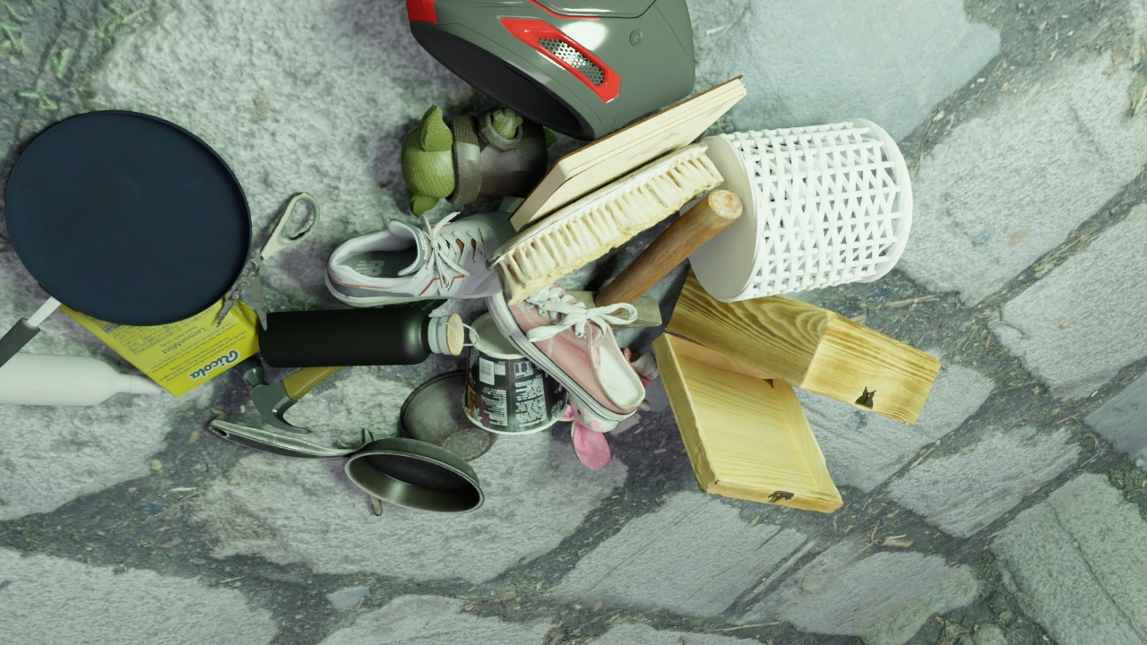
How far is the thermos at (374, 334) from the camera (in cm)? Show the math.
Edges: (259, 344), (464, 330)
Actual size across the line of sight: about 21.6 cm
Size in pixels = sqrt((464 - 259)^2 + (344 - 330)^2) = 205 px
Focal length: about 820 px
Depth = focal length * actual size / size in pixels = 820 * 21.6 / 205 = 86.4 cm
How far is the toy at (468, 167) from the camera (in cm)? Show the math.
Edges: (400, 161), (547, 161)
Actual size across the line of sight: about 14.5 cm
Size in pixels = 547 - 400 = 147 px
Depth = focal length * actual size / size in pixels = 820 * 14.5 / 147 = 80.9 cm
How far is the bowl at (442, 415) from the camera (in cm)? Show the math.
Edges: (430, 378), (471, 460)
Actual size across the line of sight: about 12.3 cm
Size in pixels = sqrt((471 - 430)^2 + (460 - 378)^2) = 92 px
Depth = focal length * actual size / size in pixels = 820 * 12.3 / 92 = 109.6 cm
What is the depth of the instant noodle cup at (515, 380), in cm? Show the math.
Edges: (488, 313), (488, 432)
Actual size across the line of sight: about 14.5 cm
Size in pixels = 432 - 313 = 119 px
Depth = focal length * actual size / size in pixels = 820 * 14.5 / 119 = 99.9 cm
